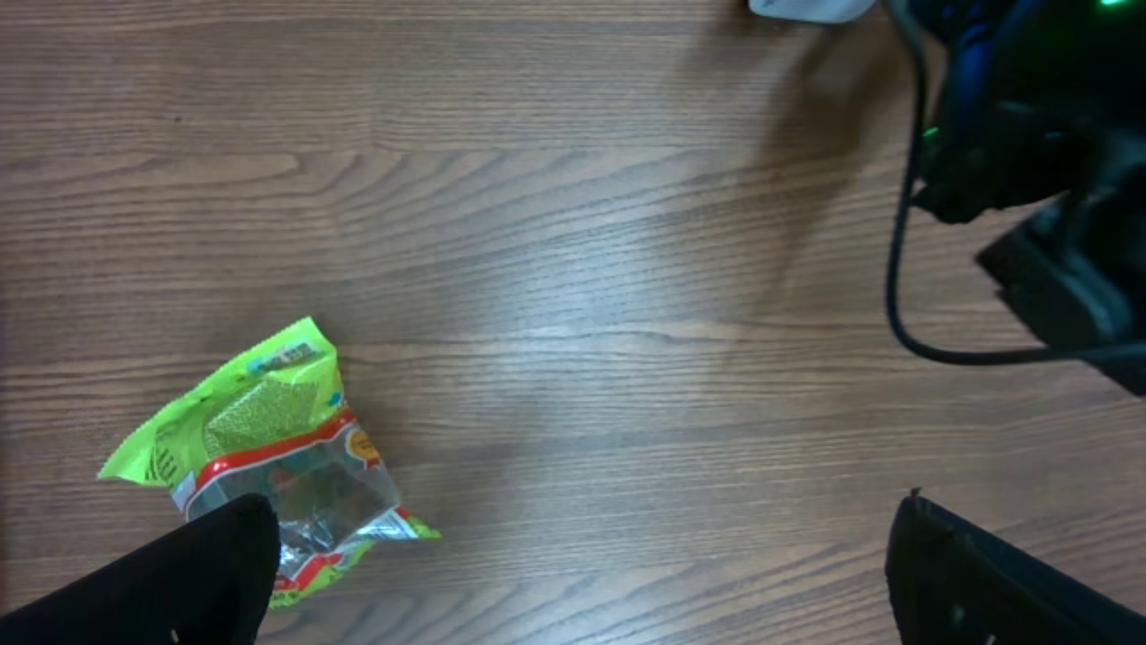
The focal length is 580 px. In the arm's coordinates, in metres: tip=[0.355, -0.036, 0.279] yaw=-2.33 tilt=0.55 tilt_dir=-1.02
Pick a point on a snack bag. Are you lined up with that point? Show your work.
Snack bag: at (260, 436)
Spot straight below the gripper: (504, 405)
Error right in the image ≈ -0.131 m
Error up in the image ≈ -0.013 m
Image right, in the arm's axes = (cos(yaw), sin(yaw)) = (cos(-2.33), sin(-2.33)) = (-0.688, -0.725)
Image up, in the arm's axes = (-sin(yaw), cos(yaw)) = (0.725, -0.688)
Move = error right × image right + error up × image up = -0.131 × (-0.688, -0.725) + (-0.013) × (0.725, -0.688) = (0.081, 0.104) m
Goal = tip + move = (0.355, -0.036) + (0.081, 0.104) = (0.436, 0.068) m
Distance to move = √(0.081² + 0.104²) = 0.132 m
Lined up (within 0.02 m)? 0.132 ≥ 0.02, so no
